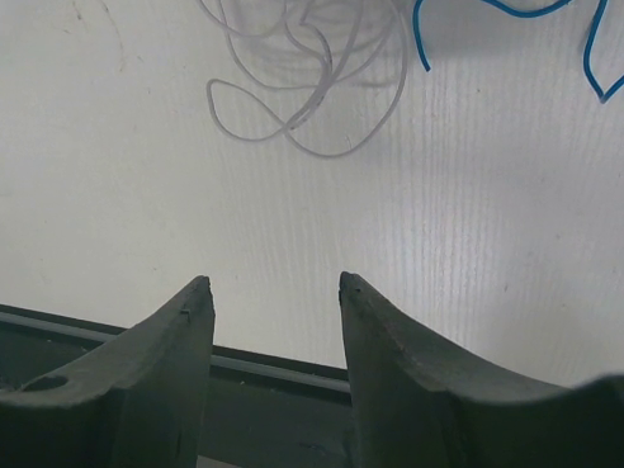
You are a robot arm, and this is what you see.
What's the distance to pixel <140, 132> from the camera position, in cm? 25.9 centimeters
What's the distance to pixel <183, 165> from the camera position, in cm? 26.5 centimeters
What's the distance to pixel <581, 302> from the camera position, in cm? 24.7 centimeters
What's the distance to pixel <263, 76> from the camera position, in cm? 22.0 centimeters
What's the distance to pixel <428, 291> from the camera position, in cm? 27.1 centimeters
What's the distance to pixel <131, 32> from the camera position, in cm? 22.4 centimeters
